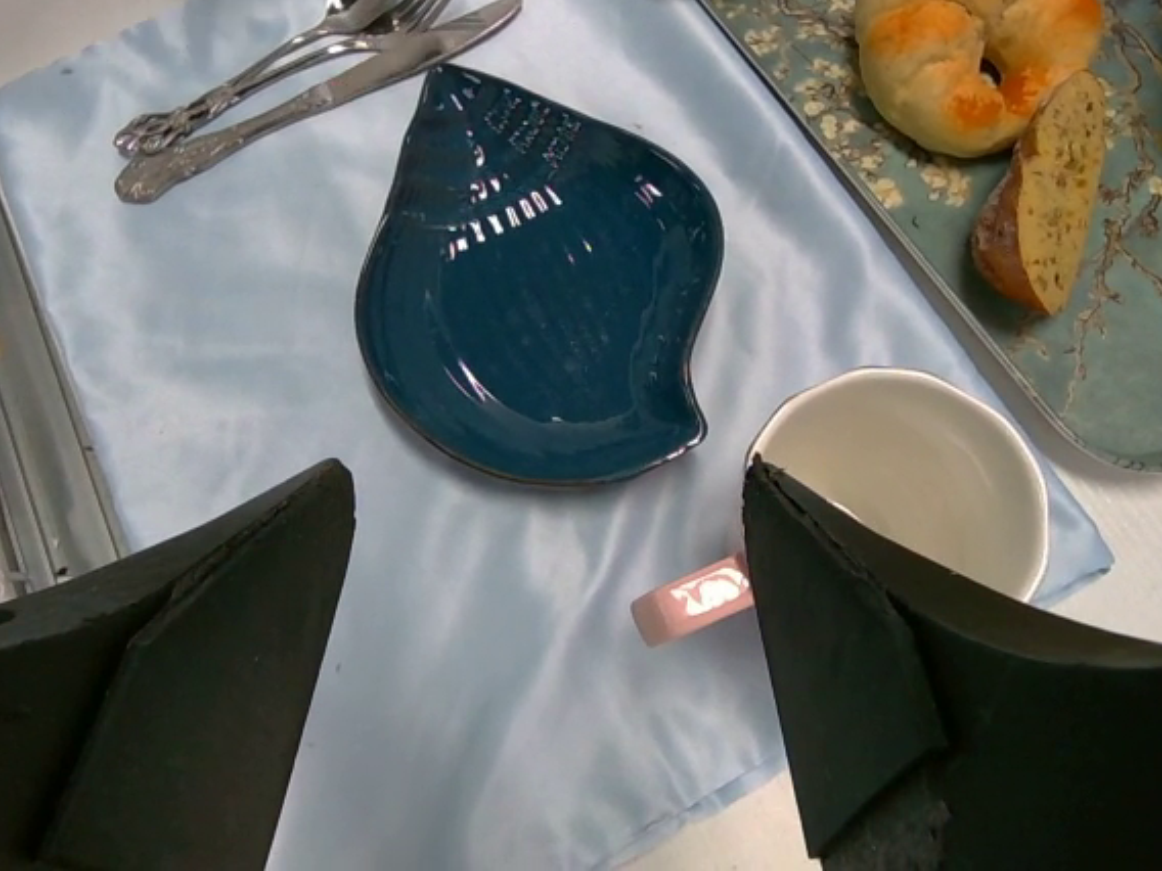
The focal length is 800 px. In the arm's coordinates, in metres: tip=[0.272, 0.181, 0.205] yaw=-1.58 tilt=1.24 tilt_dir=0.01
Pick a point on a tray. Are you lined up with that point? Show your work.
Tray: at (1128, 371)
Going straight down, the gripper lands at: (593, 592)
Offset right in the picture ≈ 0.224 m
Offset up in the picture ≈ 0.090 m
Picture right, in the arm's axes = (cos(yaw), sin(yaw)) = (cos(-1.58), sin(-1.58)) = (-0.009, -1.000)
Picture up, in the arm's axes = (-sin(yaw), cos(yaw)) = (1.000, -0.009)
Move = offset right × picture right + offset up × picture up = 0.224 × (-0.009, -1.000) + 0.090 × (1.000, -0.009) = (0.088, -0.225) m
New position = tip + move = (0.272, 0.181) + (0.088, -0.225) = (0.360, -0.044) m
Length of the move = √(0.088² + (-0.225)²) = 0.242 m
Lined up (within 0.02 m)? 0.242 ≥ 0.02, so no
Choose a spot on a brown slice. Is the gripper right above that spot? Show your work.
Brown slice: at (1034, 225)
Going straight down, the gripper lands at: (593, 592)
Offset right in the picture ≈ 0.174 m
Offset up in the picture ≈ 0.135 m
Picture right, in the arm's axes = (cos(yaw), sin(yaw)) = (cos(-1.58), sin(-1.58)) = (-0.009, -1.000)
Picture up, in the arm's axes = (-sin(yaw), cos(yaw)) = (1.000, -0.009)
Move = offset right × picture right + offset up × picture up = 0.174 × (-0.009, -1.000) + 0.135 × (1.000, -0.009) = (0.133, -0.175) m
New position = tip + move = (0.272, 0.181) + (0.133, -0.175) = (0.405, 0.006) m
Length of the move = √(0.133² + (-0.175)²) = 0.220 m
Lined up (within 0.02 m)? 0.220 ≥ 0.02, so no
